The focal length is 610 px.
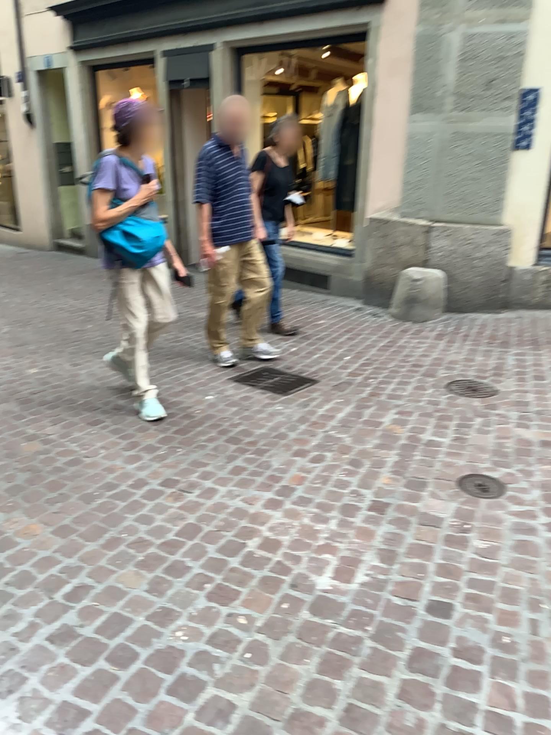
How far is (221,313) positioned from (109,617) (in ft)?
8.48

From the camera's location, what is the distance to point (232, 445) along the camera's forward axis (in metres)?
3.11

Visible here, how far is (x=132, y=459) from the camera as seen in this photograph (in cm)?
298

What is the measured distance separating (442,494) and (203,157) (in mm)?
2573

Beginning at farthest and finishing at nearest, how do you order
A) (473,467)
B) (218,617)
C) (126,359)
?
(126,359) > (473,467) > (218,617)

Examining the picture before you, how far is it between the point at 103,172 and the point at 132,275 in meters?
0.54

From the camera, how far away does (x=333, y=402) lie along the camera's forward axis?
11.9 feet

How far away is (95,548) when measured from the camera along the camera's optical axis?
2.28 metres

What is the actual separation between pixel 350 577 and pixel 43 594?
1036 millimetres

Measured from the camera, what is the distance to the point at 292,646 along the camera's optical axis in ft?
5.92

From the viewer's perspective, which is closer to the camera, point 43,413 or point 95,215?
point 95,215

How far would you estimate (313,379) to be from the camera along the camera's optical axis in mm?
4020

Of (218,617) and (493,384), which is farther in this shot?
(493,384)

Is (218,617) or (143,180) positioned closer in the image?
(218,617)

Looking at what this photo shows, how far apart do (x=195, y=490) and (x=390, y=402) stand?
1437 mm

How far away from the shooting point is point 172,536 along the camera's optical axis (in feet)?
7.70

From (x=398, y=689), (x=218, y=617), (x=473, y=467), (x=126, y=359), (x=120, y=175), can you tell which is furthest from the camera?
(x=126, y=359)

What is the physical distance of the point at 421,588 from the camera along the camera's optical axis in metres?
2.05

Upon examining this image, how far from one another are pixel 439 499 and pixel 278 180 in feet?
10.1

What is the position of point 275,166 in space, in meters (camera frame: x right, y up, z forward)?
(0.01, 1.52, 4.82)

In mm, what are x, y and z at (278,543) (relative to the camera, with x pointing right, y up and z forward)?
(15, -693, 2312)

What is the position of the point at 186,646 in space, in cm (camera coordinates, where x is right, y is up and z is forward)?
(-26, -85, 180)

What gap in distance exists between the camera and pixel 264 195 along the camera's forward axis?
188 inches
